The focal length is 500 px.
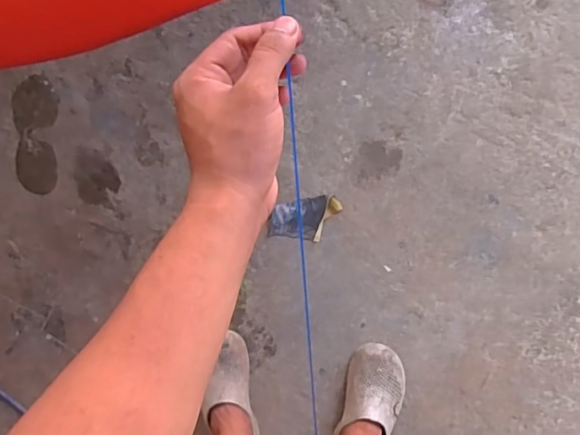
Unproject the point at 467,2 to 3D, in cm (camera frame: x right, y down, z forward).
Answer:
(34.2, -41.4, 94.5)

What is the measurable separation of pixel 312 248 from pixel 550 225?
0.476 metres

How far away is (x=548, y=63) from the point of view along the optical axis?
94.4 centimetres

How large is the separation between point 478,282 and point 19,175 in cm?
95.9

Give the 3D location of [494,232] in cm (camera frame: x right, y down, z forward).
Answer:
(40.9, 2.9, 98.0)

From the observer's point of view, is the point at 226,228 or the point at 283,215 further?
the point at 283,215

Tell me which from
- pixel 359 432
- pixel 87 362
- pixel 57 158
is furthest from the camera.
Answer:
pixel 57 158

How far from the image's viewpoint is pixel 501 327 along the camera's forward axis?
0.991 m

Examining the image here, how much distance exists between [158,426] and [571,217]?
94.9cm

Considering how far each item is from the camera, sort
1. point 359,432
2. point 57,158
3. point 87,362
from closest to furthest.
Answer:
point 87,362, point 359,432, point 57,158

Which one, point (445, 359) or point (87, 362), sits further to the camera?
point (445, 359)

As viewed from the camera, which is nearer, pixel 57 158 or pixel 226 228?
pixel 226 228

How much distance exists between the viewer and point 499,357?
998 mm

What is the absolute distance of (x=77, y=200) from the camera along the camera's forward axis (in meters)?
1.032

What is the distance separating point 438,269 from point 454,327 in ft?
0.411

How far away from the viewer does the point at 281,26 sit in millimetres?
314

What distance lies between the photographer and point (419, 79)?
961 mm

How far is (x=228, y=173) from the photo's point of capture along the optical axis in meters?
0.291

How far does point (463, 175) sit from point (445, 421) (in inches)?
19.87

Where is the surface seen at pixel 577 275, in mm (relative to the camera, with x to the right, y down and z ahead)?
(573, 115, 974)

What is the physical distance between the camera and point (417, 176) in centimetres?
98.0

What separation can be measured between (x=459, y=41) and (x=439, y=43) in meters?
0.037

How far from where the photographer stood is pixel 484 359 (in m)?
1.003
